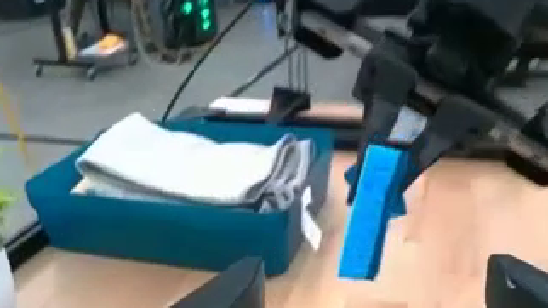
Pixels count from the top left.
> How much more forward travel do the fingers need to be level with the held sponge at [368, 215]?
0.129 m
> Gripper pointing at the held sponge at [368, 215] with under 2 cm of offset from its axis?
no
